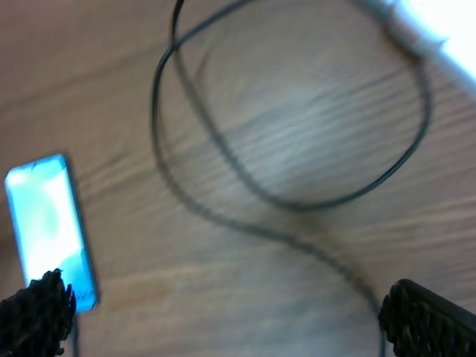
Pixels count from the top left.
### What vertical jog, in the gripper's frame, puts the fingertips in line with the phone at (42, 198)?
Down: 8.5 centimeters

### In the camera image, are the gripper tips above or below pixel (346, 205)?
Below

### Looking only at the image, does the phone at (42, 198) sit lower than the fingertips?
No

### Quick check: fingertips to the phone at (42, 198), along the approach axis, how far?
About 21.5 centimeters

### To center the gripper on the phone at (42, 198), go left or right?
Left

